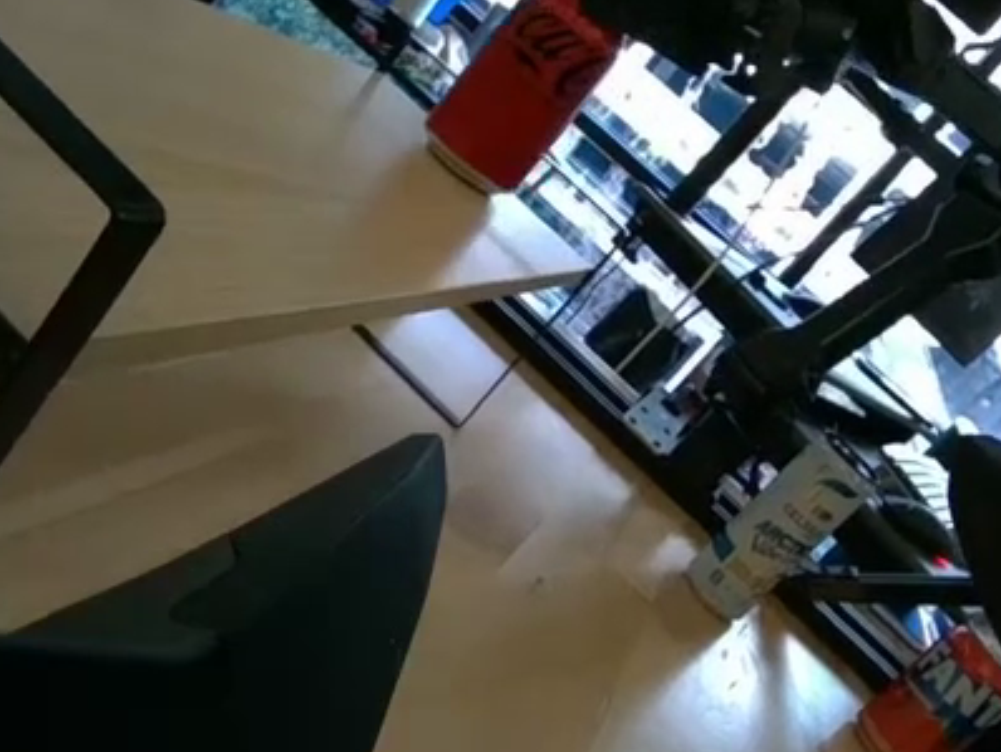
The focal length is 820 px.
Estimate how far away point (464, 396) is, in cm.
60.5
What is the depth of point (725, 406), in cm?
73.9
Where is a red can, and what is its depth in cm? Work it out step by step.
Location: (501, 116)
Opposite edges: (484, 50), (570, 120)
Span in the image = sqrt((570 - 484)^2 + (120 - 50)^2) = 111 px
Real span ≈ 6.0 cm
Distance from the camera = focal length * real span / span in the image = 820 * 6.0 / 111 = 44.3 cm
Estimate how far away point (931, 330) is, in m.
1.274
